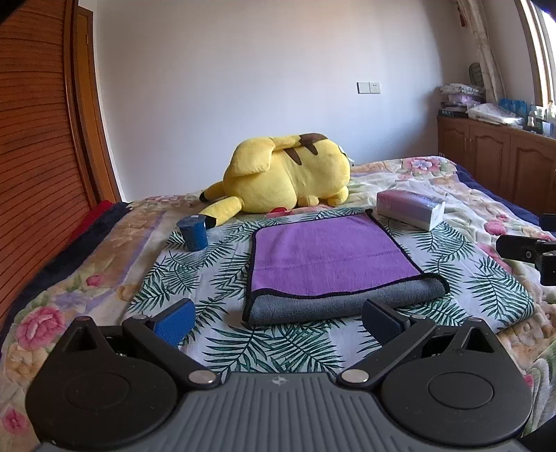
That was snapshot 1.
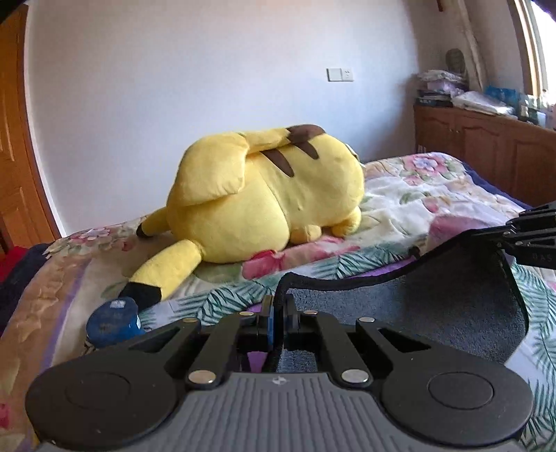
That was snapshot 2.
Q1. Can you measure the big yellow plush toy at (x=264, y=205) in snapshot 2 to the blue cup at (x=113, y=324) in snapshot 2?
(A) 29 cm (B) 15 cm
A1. A

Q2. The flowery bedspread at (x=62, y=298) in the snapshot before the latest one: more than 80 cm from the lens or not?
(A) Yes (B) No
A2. B

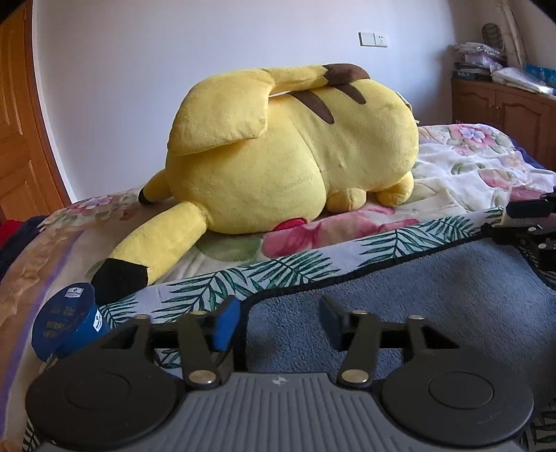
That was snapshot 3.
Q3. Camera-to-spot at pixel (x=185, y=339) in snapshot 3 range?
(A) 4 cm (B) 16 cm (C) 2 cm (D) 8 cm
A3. D

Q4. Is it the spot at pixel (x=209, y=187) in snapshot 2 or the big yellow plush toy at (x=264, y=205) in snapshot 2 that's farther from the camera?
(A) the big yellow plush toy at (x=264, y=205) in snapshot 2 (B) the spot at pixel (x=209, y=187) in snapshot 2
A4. A

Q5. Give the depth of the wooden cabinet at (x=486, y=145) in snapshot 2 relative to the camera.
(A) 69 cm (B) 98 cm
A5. B

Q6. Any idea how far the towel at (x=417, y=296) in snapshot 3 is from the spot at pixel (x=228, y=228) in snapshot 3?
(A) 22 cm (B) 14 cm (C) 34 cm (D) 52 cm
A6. A

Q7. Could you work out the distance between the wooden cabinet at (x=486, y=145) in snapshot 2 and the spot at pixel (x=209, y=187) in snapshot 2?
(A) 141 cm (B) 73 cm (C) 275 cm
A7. A

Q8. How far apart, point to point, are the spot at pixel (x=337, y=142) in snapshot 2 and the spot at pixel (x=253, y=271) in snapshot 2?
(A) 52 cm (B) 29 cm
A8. B

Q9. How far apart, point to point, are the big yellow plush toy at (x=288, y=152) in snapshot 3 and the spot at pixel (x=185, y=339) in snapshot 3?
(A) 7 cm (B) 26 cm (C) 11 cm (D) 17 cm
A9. B

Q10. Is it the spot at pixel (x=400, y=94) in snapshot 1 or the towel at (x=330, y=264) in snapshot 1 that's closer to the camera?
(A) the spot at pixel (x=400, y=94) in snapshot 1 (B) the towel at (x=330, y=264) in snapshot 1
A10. B

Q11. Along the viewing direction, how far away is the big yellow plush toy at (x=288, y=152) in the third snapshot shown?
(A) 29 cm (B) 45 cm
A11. A

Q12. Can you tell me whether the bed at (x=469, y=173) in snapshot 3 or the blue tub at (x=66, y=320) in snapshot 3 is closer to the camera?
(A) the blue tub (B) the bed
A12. A

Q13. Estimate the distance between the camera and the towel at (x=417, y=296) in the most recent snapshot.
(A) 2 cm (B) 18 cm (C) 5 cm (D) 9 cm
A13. B

